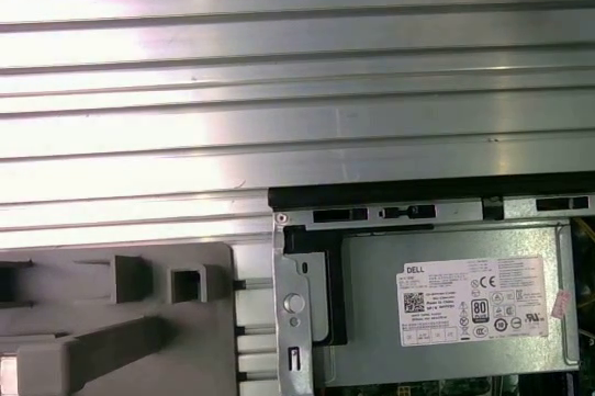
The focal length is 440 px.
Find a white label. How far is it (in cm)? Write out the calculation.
Position in the image: (455, 301)
Edges: (399, 305), (545, 295)
Size in pixels = √((545 − 399)² + (305 − 295)²) = 146 px
Real size ≈ 7.6 cm
Distance from the camera = focal length × real size / size in pixels = 440 × 7.6 / 146 = 22.9 cm
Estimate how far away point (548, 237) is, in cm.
22.6
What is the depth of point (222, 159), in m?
0.384
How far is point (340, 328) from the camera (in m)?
0.212
